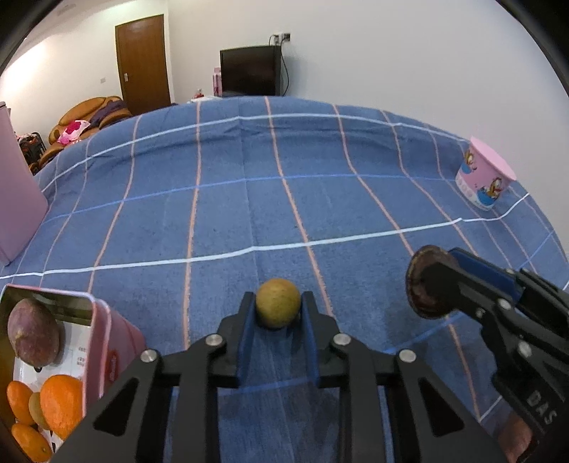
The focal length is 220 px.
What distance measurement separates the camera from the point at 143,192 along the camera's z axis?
19.7 cm

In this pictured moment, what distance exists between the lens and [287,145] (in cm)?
23.4

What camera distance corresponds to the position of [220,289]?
0.134 meters

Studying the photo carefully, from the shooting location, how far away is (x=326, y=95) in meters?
1.070

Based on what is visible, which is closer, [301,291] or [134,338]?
[134,338]

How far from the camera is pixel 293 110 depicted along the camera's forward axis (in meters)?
0.233

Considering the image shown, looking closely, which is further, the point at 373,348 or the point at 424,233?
the point at 424,233

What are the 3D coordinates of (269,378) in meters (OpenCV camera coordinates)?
(-0.005, 0.071, 0.099)

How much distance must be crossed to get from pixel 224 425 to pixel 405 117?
1.388 feet

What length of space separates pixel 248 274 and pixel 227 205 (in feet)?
0.242

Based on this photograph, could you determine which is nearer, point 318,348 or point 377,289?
point 318,348

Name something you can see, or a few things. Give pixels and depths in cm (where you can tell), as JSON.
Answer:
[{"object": "pink tin box", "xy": [103, 341], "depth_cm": 6.8}, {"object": "small yellow-green fruit", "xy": [278, 306], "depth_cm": 10.4}, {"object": "purple fruit", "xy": [32, 336]}, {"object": "pink lidded cup", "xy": [484, 176]}]

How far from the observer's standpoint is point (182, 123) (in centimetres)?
21.7

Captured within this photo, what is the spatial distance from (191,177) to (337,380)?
0.219m

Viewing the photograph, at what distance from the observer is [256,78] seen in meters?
1.217

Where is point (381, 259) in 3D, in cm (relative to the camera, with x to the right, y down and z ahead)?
(7.9, 1.2, 15.5)

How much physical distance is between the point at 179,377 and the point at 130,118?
12.70 inches

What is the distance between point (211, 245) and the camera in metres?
0.157
